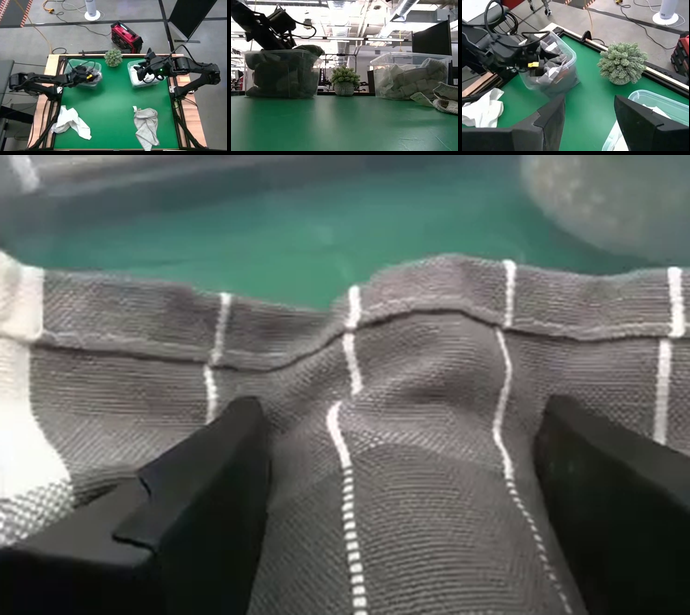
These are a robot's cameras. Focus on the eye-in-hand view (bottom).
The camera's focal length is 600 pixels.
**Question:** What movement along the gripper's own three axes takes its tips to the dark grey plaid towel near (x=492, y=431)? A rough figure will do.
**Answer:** 16 millimeters right, 1 millimeter down, 0 millimeters forward

